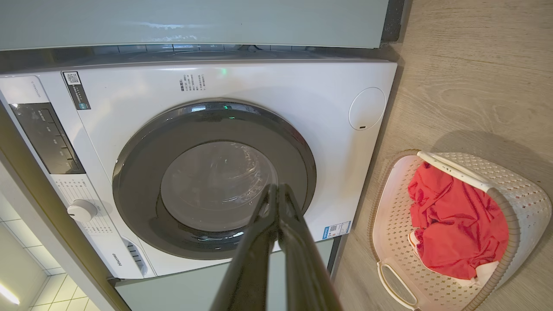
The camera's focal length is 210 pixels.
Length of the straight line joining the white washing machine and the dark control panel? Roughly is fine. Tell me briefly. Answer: Around 206 mm.
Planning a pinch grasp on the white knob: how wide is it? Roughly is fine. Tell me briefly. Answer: 56 mm, roughly.
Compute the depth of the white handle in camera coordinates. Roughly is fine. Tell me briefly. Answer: That's 457 mm.
